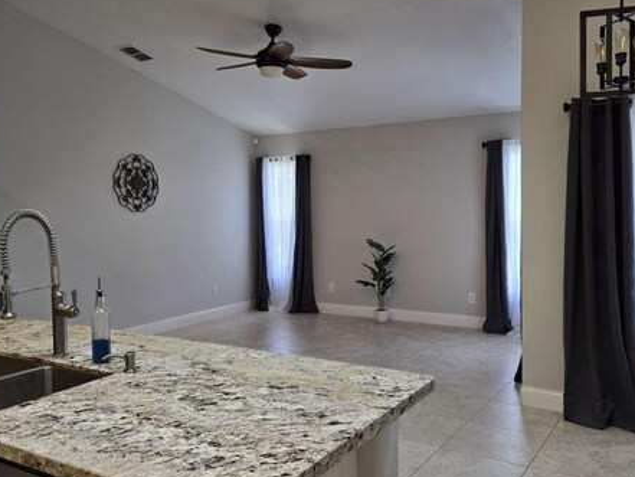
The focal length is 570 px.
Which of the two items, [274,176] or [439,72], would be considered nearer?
[439,72]

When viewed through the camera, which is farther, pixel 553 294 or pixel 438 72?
pixel 438 72

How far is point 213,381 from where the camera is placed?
5.58 feet

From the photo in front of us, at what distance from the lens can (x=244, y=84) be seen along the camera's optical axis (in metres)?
6.16

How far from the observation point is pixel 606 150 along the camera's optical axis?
3450 mm

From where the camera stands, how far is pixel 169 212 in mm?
6535

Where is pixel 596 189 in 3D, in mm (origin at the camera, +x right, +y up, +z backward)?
(1699, 299, -3522)

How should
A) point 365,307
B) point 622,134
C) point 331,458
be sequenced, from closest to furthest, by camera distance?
point 331,458 → point 622,134 → point 365,307

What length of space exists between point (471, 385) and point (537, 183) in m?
1.66

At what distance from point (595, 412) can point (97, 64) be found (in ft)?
17.1

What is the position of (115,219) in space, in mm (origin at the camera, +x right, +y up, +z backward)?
(-2091, 195, -5871)

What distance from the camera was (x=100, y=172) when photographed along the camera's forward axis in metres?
5.69

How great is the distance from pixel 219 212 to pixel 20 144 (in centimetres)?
279

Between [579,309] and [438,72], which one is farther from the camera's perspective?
[438,72]

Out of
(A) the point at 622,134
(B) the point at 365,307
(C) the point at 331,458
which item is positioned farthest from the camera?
(B) the point at 365,307

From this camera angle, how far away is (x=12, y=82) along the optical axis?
4.85m

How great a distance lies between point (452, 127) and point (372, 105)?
0.99 m

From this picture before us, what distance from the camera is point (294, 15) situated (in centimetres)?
448

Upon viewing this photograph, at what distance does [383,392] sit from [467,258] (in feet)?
17.4

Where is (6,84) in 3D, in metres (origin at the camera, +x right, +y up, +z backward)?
(-2.66, 1.32, -4.80)

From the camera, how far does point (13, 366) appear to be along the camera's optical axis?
208 cm

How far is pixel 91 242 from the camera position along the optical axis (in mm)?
5635

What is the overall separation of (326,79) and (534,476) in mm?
4144
